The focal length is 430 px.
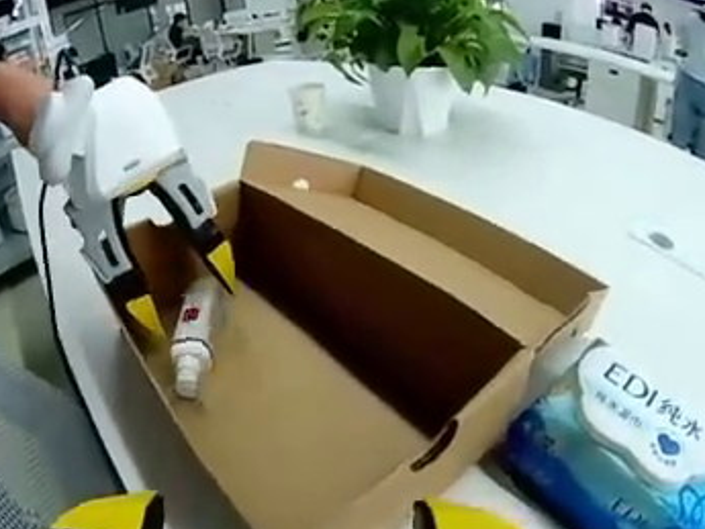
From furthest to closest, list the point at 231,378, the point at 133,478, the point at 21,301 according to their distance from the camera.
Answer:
the point at 21,301, the point at 231,378, the point at 133,478

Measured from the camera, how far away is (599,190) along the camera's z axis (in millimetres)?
566

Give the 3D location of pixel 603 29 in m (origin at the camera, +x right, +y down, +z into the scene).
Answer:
(3.016, -2.741, 3.857)

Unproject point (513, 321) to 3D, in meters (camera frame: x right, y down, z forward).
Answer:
(0.125, 0.042, 0.314)

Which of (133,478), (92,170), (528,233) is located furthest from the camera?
(528,233)

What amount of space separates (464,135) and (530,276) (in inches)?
18.27

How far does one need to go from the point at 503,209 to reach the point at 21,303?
6.824ft

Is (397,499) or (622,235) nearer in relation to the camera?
(397,499)

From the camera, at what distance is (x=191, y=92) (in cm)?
126.2

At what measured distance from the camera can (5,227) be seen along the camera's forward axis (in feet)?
5.911

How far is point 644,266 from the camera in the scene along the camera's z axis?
0.410 metres

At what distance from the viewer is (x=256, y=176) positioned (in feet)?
1.286

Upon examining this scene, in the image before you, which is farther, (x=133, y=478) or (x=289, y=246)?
(x=289, y=246)

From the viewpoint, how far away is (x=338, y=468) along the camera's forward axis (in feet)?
0.777

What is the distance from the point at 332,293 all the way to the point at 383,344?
0.188 ft

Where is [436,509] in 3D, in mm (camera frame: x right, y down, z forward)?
(22, 59, 92)

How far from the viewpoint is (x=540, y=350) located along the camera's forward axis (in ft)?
0.676

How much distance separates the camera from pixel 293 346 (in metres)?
0.323

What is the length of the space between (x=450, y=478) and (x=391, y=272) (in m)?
0.128

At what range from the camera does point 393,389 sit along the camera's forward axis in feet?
0.941

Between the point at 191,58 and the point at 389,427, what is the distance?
228.11 inches

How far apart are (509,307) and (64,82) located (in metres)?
0.343
